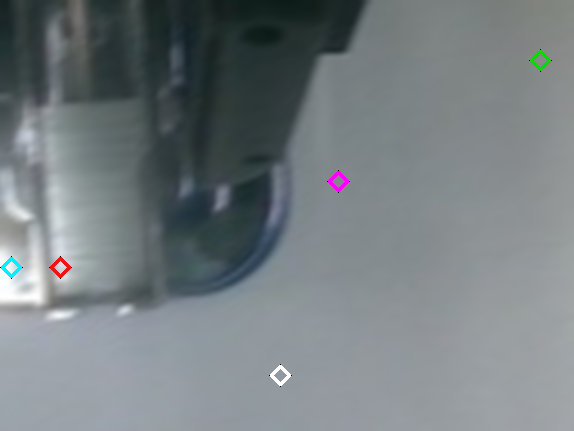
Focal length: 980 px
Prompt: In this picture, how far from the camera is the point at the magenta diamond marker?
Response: 159 millimetres

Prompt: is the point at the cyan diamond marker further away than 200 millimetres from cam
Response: No

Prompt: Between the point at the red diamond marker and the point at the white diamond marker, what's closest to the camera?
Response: The point at the red diamond marker

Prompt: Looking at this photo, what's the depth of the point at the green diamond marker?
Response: 162 millimetres

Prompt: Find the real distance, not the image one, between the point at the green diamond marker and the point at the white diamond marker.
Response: 66 millimetres

